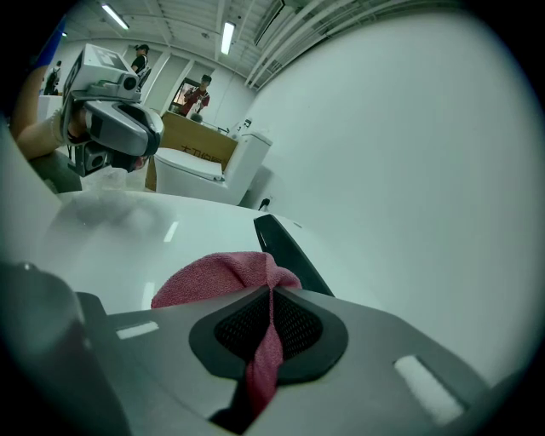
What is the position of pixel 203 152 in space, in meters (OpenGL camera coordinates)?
(-0.541, 0.524, -0.869)

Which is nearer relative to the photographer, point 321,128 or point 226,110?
point 321,128

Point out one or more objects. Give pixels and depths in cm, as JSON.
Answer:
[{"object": "cloth", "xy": [223, 277], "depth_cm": 10.6}]

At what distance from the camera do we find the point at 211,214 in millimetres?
206

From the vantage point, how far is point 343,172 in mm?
385

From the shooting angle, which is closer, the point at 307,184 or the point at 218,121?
the point at 307,184

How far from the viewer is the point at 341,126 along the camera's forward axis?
0.422 metres

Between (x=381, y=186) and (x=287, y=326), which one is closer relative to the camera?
(x=287, y=326)

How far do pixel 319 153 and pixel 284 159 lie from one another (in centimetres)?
24.3

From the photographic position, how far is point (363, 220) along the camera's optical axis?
303 mm

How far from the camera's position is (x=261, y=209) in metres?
0.716

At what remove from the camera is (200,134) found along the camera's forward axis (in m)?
0.785

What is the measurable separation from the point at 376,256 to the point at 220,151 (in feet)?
3.701

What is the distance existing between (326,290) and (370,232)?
9.69 inches

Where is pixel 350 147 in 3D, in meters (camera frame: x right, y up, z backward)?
(0.274, 0.254, -0.378)

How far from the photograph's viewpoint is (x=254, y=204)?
2.693ft

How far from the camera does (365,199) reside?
0.310 metres

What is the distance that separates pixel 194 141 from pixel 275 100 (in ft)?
3.930
